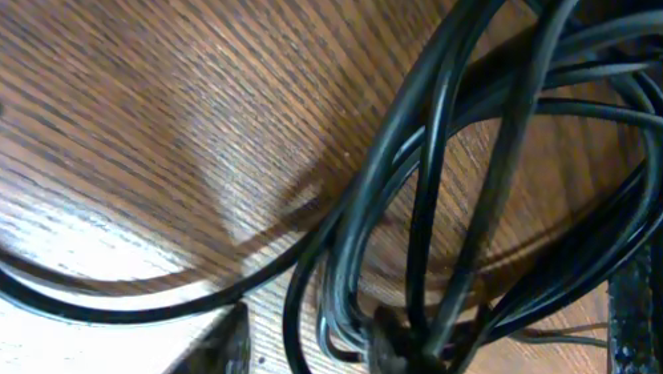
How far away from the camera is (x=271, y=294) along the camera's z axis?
0.104 m

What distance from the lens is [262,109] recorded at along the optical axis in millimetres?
74

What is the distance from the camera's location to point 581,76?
9.2 centimetres

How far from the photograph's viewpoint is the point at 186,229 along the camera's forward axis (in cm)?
8.3

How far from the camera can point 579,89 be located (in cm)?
10.2

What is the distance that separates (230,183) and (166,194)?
12mm

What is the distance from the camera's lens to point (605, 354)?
0.245 m

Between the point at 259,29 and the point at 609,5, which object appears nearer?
the point at 259,29

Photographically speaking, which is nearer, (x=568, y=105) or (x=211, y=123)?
(x=211, y=123)

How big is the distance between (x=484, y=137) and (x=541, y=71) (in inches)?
0.82

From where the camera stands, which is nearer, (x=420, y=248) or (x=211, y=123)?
(x=211, y=123)

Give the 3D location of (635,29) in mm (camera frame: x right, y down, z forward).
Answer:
(62, -32, 88)

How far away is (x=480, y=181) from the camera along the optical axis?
109 mm

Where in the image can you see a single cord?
[91,314]

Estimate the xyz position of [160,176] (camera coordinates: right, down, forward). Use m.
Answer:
(-0.030, -0.002, 0.074)

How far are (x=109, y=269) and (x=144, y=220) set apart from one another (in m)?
0.013

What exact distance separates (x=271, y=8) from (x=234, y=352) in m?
0.057

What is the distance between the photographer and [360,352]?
125 mm
